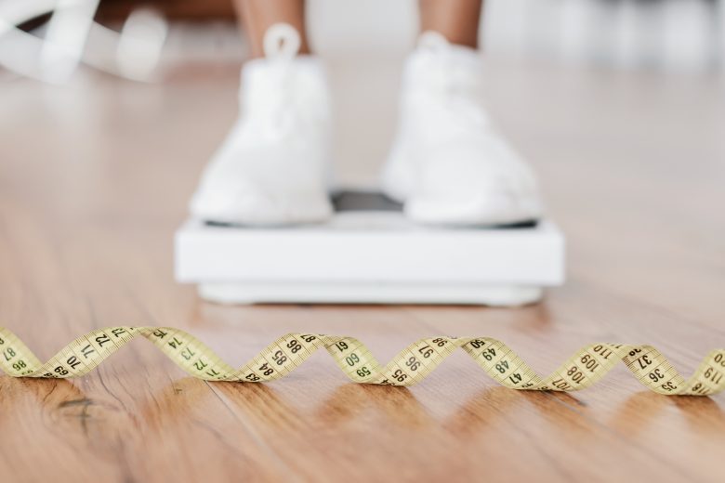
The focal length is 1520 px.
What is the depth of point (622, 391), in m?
0.94
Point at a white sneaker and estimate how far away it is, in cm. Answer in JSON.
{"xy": [273, 143], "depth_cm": 119.3}
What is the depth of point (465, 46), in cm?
125.7
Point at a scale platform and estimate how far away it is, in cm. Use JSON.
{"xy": [370, 258], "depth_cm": 111.5}
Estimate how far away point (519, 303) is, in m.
1.12
